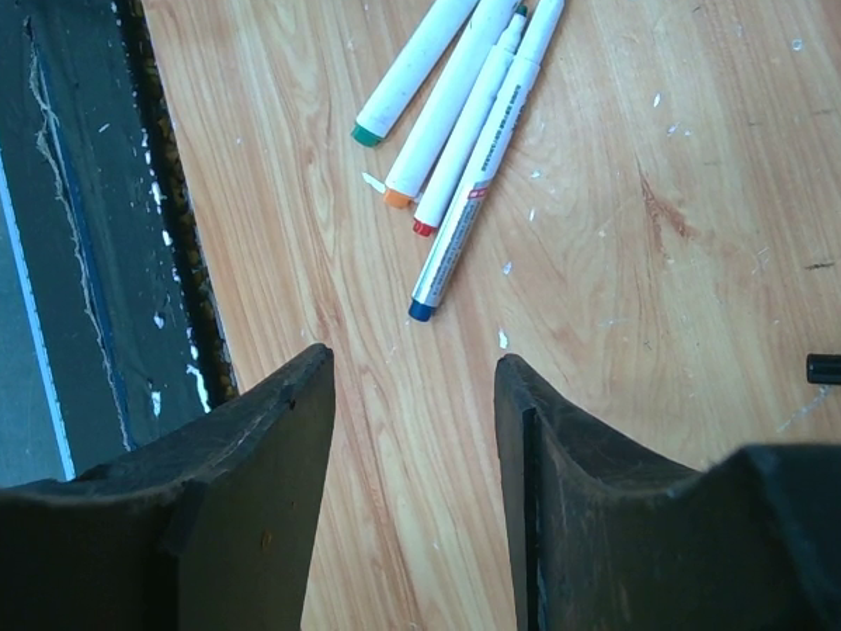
Prompt: left or right of the gripper, the white pen at pixel x=527, y=65?
Response: right

Prompt: left or right of the gripper, the green cap at pixel x=361, y=135?
Response: left

Prompt: What forward distance along the gripper's axis separates the fingertips from the green cap at pixel x=361, y=135 in metres? Round it. Leave out the unit.
Response: 0.11

